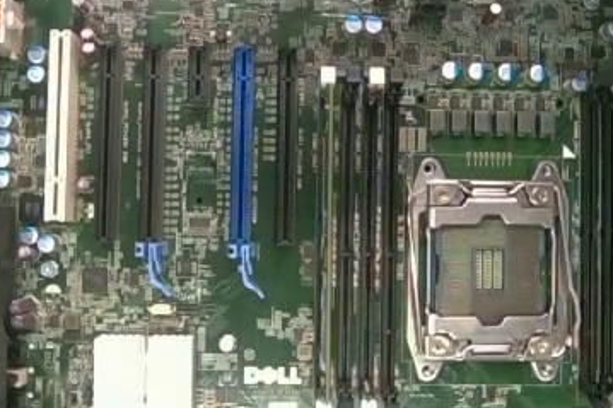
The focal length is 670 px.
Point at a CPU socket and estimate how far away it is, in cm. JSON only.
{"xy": [492, 296], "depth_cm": 32.1}
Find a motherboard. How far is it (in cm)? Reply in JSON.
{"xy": [337, 193], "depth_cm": 32.1}
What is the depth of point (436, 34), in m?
0.33
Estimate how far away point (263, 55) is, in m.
0.32
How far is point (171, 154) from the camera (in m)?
0.32
